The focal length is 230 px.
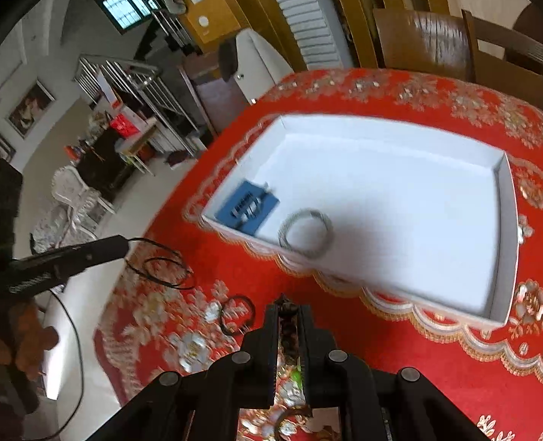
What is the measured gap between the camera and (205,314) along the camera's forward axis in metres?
0.244

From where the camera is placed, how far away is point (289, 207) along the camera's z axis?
277 millimetres

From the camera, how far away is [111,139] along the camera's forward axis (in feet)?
8.428

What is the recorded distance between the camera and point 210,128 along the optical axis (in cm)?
105.9

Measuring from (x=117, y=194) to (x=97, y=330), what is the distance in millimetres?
3194

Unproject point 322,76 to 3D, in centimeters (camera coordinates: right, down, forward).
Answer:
(11.8, -36.2, 49.5)

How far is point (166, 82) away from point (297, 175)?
2.118 meters

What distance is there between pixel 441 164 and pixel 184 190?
41.3cm

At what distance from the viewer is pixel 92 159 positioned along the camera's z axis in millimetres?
2417

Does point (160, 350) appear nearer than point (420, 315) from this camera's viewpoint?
No

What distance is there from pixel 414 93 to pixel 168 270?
518mm

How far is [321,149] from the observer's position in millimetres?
319

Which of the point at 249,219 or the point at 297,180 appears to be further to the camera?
the point at 297,180

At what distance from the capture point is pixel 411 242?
0.636ft

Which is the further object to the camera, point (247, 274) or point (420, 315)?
point (247, 274)

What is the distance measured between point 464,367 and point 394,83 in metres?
0.490

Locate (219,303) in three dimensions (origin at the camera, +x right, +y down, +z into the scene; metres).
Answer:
(-0.059, 0.091, 0.245)

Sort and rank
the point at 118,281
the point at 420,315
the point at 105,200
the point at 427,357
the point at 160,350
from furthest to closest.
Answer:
the point at 105,200
the point at 118,281
the point at 160,350
the point at 420,315
the point at 427,357

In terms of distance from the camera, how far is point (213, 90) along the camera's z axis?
2.983 ft

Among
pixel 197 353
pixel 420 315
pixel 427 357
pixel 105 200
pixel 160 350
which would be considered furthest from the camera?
pixel 105 200

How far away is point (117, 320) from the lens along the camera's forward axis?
1.004ft

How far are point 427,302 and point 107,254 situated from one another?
0.252 meters

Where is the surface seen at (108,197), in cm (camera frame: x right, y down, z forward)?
(-229.2, -40.9, 271.8)
